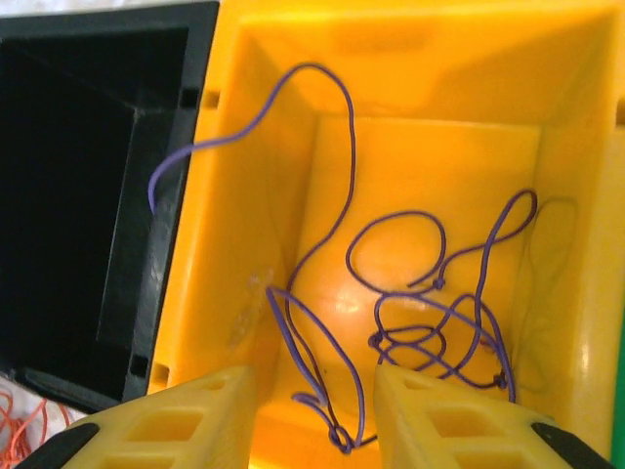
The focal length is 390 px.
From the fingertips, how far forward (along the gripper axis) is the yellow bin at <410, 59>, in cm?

6.6 cm from the fingertips.

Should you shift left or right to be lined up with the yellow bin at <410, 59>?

Right, judging by the image.

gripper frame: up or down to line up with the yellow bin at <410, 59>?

It's up in the gripper's frame.

